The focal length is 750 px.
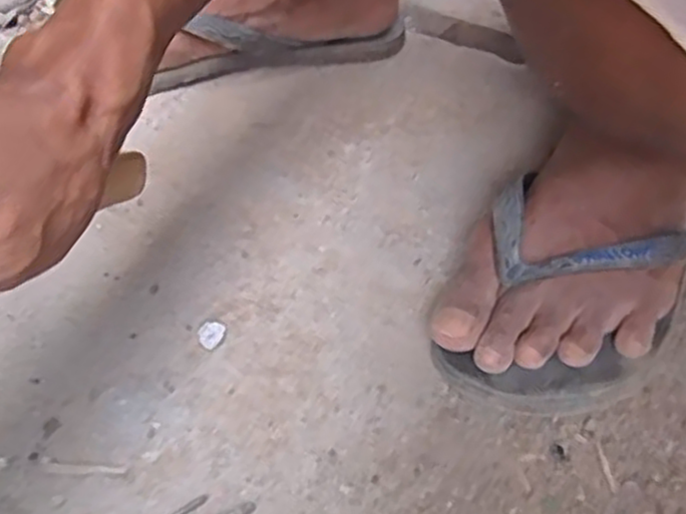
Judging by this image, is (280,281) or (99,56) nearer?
(99,56)

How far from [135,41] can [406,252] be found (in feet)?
0.74

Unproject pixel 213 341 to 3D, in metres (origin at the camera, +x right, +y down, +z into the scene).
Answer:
(-0.068, 0.043, 0.396)

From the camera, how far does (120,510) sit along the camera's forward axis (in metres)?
0.34

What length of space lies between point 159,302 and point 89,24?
184 millimetres

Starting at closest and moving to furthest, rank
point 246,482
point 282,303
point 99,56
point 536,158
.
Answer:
point 99,56 < point 246,482 < point 282,303 < point 536,158

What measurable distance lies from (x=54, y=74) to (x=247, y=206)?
0.710 feet

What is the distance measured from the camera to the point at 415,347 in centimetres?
41.0

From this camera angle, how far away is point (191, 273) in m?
0.43

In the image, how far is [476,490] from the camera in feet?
1.17

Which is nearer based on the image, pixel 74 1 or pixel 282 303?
pixel 74 1

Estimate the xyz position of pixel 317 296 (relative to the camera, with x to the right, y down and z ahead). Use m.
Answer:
(-0.014, 0.022, 0.426)

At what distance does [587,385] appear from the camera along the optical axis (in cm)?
36.8

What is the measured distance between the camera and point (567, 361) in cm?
37.9

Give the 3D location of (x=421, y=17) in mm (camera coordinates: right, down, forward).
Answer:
(68, -208, 639)

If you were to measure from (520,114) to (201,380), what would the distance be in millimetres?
313

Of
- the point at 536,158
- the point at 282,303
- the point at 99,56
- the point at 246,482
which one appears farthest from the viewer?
the point at 536,158

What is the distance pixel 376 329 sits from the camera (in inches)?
16.38

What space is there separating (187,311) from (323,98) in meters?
0.21

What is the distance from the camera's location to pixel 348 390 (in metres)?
0.39

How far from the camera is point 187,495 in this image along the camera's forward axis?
347 millimetres

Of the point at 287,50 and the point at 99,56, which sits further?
the point at 287,50
